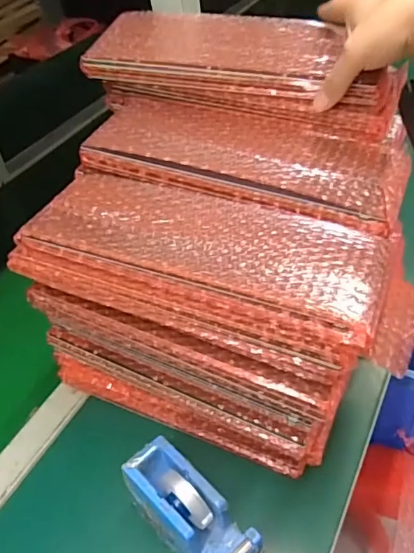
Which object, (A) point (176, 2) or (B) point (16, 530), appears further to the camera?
(A) point (176, 2)

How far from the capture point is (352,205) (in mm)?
409

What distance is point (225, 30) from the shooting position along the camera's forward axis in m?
0.527

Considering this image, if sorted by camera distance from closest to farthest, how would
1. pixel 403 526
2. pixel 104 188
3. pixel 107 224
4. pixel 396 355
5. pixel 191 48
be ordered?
pixel 396 355 < pixel 107 224 < pixel 104 188 < pixel 191 48 < pixel 403 526

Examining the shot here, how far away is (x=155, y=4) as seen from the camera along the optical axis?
581mm

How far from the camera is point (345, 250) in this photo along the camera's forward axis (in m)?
0.381

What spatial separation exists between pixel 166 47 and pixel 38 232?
0.758 ft

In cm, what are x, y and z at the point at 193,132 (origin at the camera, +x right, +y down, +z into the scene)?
(-1.3, -13.4, 48.6)

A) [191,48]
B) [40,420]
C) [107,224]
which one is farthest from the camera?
[40,420]

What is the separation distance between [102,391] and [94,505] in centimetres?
11.5

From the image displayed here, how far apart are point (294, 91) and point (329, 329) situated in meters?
0.240

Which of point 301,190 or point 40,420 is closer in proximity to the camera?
point 301,190

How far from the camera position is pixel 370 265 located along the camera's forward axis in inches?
14.50

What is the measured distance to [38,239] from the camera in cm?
41.1

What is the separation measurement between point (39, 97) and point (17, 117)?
0.068 m

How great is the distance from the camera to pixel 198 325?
0.385 metres

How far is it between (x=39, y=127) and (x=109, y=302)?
939 millimetres

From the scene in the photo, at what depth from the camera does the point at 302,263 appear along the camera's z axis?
37.3cm

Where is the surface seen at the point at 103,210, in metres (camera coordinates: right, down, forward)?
(-0.086, -0.055, 0.431)

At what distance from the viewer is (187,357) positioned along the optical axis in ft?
1.371

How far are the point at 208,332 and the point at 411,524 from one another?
911mm

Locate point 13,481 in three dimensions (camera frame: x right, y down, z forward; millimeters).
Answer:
(-195, 206, 502)

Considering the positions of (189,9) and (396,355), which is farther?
(189,9)
